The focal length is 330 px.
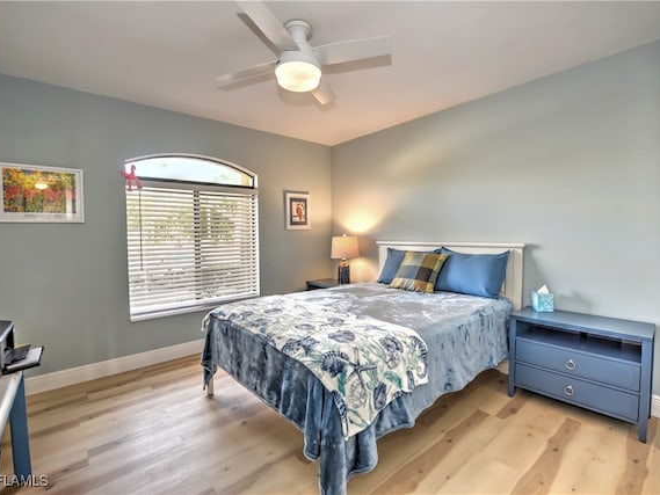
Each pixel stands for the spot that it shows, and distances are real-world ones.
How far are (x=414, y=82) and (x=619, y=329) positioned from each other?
2.34 metres

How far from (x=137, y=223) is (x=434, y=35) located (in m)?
2.99

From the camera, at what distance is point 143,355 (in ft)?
10.7

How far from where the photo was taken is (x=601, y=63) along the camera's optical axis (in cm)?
240

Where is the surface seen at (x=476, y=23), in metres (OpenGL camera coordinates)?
(0.89, 1.36, -1.99)

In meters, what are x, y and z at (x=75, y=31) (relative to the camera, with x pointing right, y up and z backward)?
(-1.57, 1.34, -2.11)

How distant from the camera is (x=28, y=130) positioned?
2718 mm

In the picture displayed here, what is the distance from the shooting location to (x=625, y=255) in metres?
2.32

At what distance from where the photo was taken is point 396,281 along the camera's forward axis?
327 centimetres

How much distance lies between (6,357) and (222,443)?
3.92 ft

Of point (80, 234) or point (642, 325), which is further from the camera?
point (80, 234)

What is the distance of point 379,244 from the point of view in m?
4.09

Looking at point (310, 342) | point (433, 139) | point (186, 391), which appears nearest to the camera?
point (310, 342)

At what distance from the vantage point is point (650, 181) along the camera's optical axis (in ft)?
7.28

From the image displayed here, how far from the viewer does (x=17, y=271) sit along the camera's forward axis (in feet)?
8.85

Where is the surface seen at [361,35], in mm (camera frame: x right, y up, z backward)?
(202, 1351, -2106)

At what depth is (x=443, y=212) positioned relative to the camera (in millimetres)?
3468

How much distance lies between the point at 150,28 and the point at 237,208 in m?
2.05

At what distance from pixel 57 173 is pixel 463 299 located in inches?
138

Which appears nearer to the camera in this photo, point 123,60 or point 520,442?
point 520,442

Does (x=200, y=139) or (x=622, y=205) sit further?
(x=200, y=139)

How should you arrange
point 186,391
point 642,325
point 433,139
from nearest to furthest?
1. point 642,325
2. point 186,391
3. point 433,139

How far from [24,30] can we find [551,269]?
404 cm
